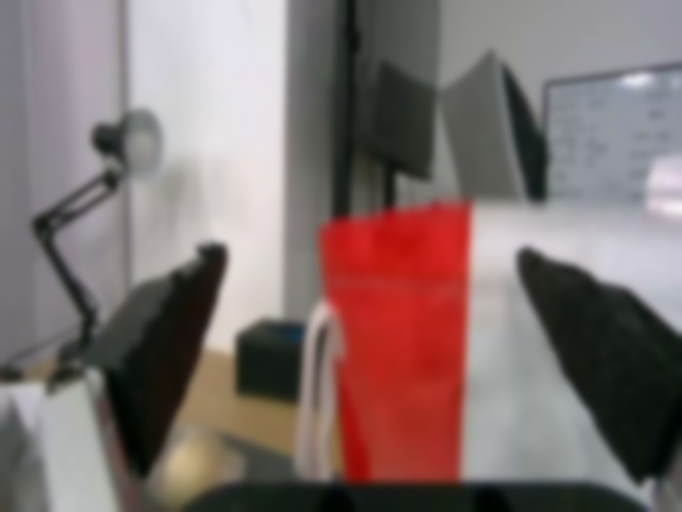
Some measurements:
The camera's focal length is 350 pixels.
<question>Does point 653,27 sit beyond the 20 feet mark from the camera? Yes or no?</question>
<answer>No</answer>
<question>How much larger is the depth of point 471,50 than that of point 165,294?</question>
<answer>8.2 feet</answer>
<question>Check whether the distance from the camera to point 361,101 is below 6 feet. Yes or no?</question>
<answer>Yes</answer>
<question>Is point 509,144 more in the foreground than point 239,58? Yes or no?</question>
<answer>No</answer>
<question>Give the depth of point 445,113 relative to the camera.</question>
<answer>5.9 feet</answer>
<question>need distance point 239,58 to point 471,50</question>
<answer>7.4 feet</answer>
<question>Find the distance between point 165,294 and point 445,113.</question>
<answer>6.2 feet</answer>
